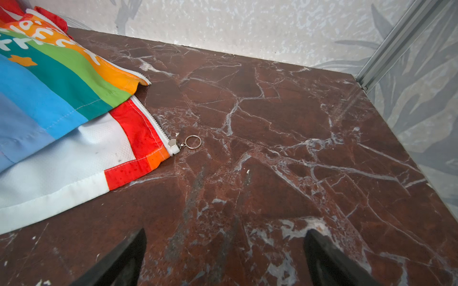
In order to align with the fabric near 113,149, should the arm translate left or right? Answer in a sentence.
Answer: That's left.
